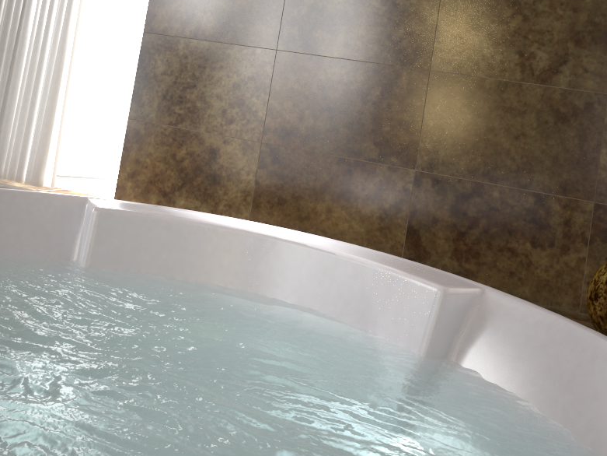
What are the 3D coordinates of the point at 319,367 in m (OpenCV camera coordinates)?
(0.03, 0.23, 1.24)

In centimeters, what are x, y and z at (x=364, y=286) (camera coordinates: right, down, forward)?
(13, 12, 150)

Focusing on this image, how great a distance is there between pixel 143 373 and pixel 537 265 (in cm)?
159

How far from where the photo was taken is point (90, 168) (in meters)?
3.58

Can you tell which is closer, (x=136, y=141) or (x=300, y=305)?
(x=300, y=305)

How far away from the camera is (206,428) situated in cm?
95

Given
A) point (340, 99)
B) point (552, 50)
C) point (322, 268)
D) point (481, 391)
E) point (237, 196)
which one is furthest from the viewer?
point (237, 196)

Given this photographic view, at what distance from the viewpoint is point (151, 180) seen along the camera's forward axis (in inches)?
106

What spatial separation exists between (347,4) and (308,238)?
44.5 inches

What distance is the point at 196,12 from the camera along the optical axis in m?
2.56

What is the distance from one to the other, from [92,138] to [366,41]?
1808mm

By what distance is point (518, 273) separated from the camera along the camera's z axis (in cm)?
232

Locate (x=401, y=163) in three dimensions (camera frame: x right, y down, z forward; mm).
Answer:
(348, -227, 2394)

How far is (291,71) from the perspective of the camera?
2.48m

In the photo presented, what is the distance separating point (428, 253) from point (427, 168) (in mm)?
290

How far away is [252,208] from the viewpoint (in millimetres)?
2584

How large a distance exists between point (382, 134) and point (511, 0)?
0.65 metres

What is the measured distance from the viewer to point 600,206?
7.27ft

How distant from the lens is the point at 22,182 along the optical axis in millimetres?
2846

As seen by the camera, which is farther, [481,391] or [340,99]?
[340,99]

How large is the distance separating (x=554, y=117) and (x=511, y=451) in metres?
1.46

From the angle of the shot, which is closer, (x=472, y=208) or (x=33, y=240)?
(x=33, y=240)

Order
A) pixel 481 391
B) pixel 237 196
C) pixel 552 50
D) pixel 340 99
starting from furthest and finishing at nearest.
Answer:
pixel 237 196 > pixel 340 99 > pixel 552 50 > pixel 481 391
